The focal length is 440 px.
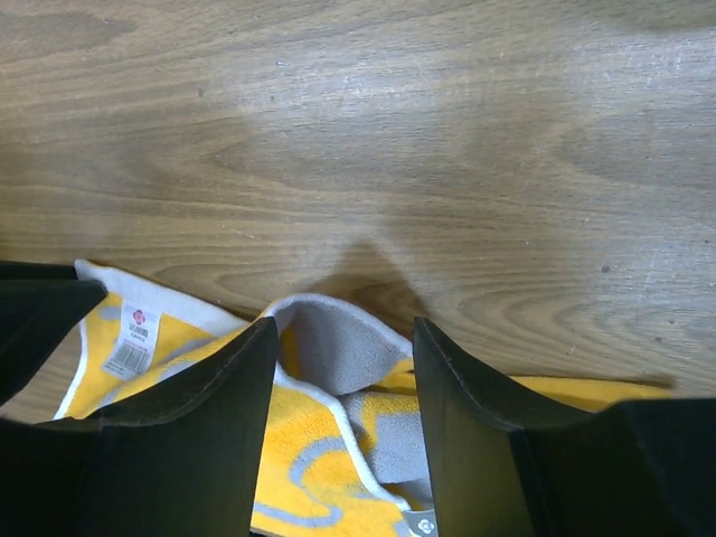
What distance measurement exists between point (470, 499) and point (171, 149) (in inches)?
8.52

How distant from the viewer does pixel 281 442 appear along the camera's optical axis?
0.721 ft

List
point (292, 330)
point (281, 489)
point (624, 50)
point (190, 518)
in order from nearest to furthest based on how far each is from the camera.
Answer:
point (190, 518), point (624, 50), point (292, 330), point (281, 489)

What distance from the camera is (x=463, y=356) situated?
0.352 ft

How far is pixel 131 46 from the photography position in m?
0.215

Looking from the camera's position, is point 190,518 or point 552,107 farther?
point 552,107

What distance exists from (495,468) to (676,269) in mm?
146

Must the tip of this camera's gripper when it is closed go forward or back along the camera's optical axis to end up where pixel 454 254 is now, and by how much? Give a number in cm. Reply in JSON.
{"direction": "forward", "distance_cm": 4.2}

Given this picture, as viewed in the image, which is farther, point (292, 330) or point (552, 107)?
point (292, 330)

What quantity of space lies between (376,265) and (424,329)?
7.7cm

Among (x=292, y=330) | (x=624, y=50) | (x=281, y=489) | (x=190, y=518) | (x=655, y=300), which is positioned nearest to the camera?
(x=190, y=518)

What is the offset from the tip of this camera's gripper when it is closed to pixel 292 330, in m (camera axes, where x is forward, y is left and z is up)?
(0.057, 0.026, -0.008)

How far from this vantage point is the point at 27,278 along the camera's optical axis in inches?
9.73

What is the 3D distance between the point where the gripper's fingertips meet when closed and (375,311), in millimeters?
66

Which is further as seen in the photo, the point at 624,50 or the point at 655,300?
the point at 655,300

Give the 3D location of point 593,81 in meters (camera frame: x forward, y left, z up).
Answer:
(0.154, -0.082, 0.067)

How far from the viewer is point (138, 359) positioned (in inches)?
10.63

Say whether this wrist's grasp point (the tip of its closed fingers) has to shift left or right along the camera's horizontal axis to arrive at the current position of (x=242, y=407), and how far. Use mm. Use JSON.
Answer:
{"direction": "left", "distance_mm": 23}

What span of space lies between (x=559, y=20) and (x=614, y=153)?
5.1 cm

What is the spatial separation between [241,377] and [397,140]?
121mm

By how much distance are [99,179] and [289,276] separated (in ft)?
0.423

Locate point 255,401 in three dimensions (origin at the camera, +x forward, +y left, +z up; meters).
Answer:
(0.120, 0.029, -0.036)

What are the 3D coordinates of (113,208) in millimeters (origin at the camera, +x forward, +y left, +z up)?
(252, 143, 36)

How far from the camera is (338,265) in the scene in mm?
213

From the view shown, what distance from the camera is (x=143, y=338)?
0.266 meters

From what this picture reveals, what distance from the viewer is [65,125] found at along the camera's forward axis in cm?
24.6

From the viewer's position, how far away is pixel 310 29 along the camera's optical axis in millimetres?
183
